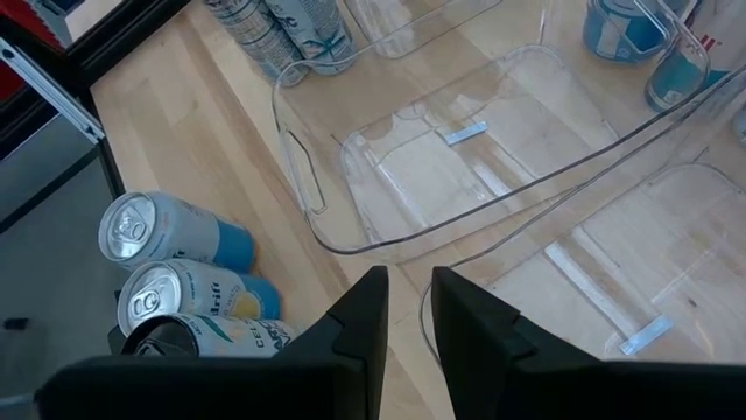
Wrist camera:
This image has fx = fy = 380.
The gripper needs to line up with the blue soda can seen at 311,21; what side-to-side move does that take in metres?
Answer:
The left-right offset of the blue soda can seen at 311,21 with respect to the end effector is 0.071 m to the left.
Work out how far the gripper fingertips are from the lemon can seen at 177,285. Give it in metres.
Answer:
Distance from the fingertips to the lemon can seen at 177,285: 0.203 m.
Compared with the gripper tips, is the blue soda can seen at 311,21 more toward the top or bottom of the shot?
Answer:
The blue soda can seen at 311,21 is closer to the top edge than the gripper tips.
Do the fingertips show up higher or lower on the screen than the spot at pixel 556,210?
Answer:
The fingertips are lower in the frame.
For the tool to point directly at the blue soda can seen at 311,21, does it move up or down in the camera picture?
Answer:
In the wrist camera frame, the gripper points at the blue soda can seen at 311,21 by going up.
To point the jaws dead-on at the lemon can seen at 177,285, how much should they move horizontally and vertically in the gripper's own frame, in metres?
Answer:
To center the lemon can seen at 177,285 on the tool axis, the gripper moves 0.142 m to the left and 0.078 m down.
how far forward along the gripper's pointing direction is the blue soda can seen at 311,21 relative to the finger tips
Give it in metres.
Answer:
Along the gripper's pointing direction, the blue soda can seen at 311,21 lies ahead of the fingertips by 0.306 m.
